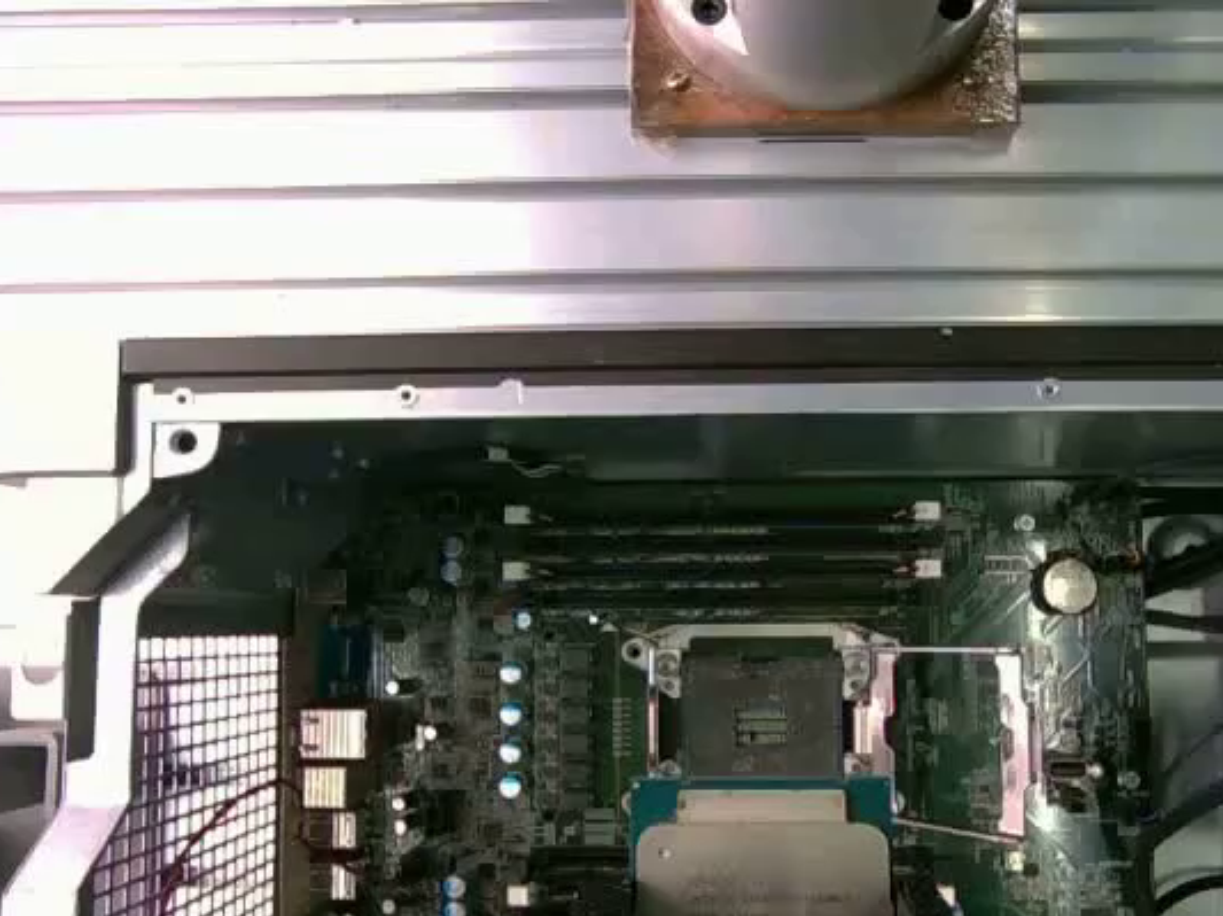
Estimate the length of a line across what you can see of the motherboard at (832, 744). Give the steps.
Actual span: about 30.0 cm
Edges: (301, 741), (1148, 747)
Span in the image = sqrt((1148 - 301)^2 + (747 - 741)^2) = 847 px
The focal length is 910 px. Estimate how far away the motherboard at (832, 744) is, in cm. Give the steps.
Depth = focal length * actual span / span in the image = 910 * 30.0 / 847 = 32.2 cm
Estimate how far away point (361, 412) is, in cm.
19.7
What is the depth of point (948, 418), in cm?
19.9
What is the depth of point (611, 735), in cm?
33.8
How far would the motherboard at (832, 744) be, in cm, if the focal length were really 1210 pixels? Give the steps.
Depth = focal length * actual span / span in the image = 1210 * 30.0 / 847 = 42.9 cm
